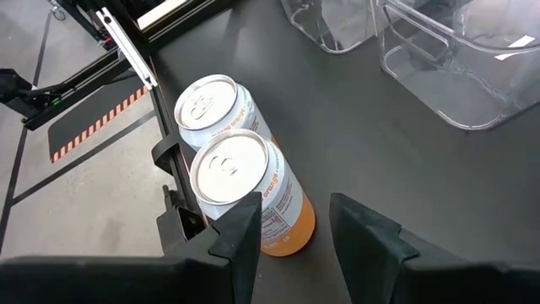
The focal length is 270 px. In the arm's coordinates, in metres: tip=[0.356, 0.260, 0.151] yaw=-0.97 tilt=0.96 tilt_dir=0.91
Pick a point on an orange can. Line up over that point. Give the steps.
Orange can: pixel (240, 165)
Where the gripper would land: (356, 262)
Error right in the picture ≈ -0.048 m
Error up in the picture ≈ 0.043 m
Picture right, in the arm's axes = (cos(yaw), sin(yaw)) = (cos(-0.97), sin(-0.97)) = (0.565, -0.825)
Picture up, in the arm's axes = (-sin(yaw), cos(yaw)) = (0.825, 0.565)
Move = error right · picture right + error up · picture up = -0.048 · (0.565, -0.825) + 0.043 · (0.825, 0.565) = (0.008, 0.064) m
Target = tip + move = (0.356, 0.260) + (0.008, 0.064) = (0.364, 0.324) m
Length of the move = √(0.008² + 0.064²) = 0.064 m
Lined up to begin with (within 0.02 m)? 0.064 ≥ 0.02, so no
